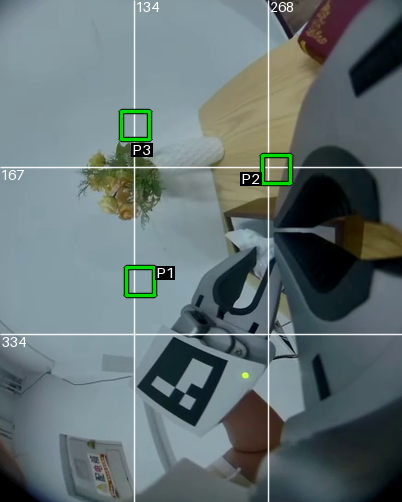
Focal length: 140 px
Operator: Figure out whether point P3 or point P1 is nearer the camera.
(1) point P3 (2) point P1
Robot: 1
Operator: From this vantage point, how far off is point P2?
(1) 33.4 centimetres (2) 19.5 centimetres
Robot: 2
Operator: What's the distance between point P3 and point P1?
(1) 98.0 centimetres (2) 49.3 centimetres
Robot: 2
